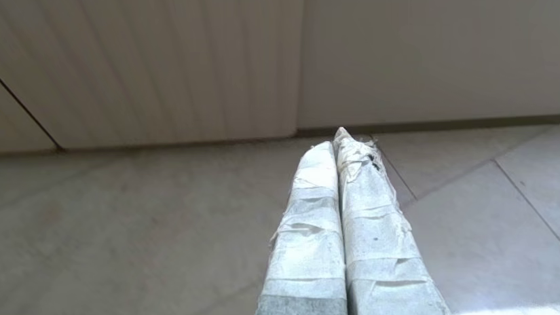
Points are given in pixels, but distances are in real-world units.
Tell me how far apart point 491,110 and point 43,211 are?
2.803 ft

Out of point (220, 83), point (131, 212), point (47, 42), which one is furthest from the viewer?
point (131, 212)

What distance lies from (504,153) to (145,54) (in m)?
0.719

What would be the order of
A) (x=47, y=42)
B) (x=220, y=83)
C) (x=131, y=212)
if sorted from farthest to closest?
1. (x=131, y=212)
2. (x=220, y=83)
3. (x=47, y=42)

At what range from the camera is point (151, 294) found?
2.358 ft

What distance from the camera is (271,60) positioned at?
2.084 ft

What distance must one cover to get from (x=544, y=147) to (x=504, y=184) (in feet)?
0.487

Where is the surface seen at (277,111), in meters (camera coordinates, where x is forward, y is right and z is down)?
(0.753, -0.002, -0.078)

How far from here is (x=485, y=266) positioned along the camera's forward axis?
756mm

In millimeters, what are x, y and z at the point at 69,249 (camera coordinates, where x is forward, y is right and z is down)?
(760, -364, 160)

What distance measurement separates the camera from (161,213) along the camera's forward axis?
31.23 inches

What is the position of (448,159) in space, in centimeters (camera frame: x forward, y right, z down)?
(87.0, 34.4, 0.4)

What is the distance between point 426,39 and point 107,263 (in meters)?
0.630

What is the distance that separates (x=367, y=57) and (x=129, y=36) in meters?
0.336

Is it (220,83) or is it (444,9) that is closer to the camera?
(444,9)

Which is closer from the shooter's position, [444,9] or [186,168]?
[444,9]

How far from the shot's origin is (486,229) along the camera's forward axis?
2.600 ft

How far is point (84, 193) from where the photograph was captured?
815mm

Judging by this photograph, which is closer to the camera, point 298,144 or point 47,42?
point 47,42

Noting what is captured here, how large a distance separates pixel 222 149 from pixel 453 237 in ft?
1.546

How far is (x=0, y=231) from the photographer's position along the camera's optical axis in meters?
0.776

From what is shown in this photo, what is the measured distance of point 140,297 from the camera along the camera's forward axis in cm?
71.8

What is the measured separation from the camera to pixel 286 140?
0.873 metres
